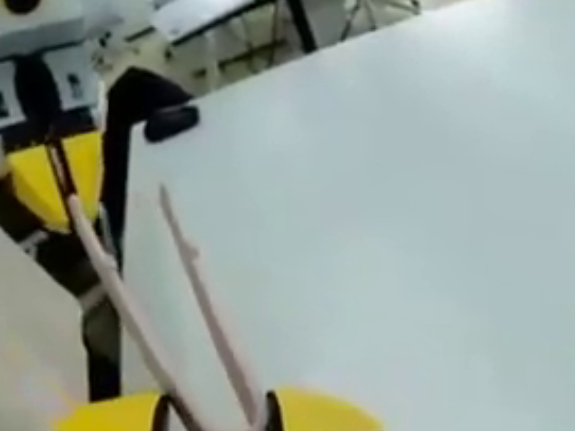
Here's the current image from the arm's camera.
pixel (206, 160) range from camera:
61 cm
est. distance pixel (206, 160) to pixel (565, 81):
52 cm
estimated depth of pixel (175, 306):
42 cm
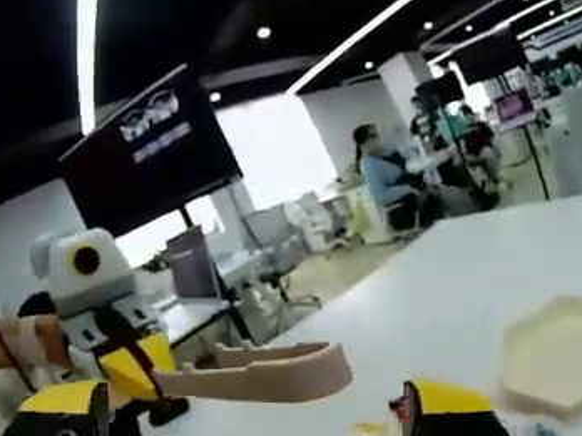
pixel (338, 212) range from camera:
479 cm
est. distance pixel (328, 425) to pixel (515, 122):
278 cm
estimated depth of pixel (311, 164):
559 cm
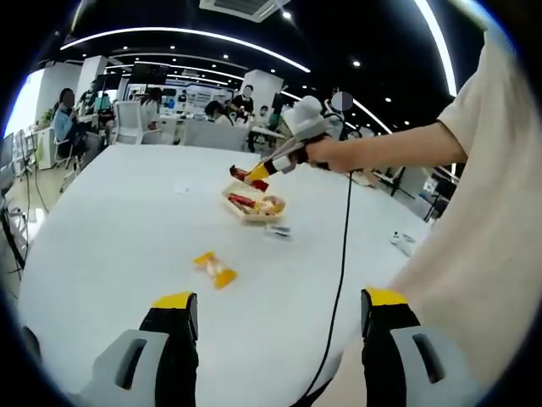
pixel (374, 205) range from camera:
107 cm
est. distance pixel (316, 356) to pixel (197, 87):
674 cm
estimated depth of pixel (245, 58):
388 cm
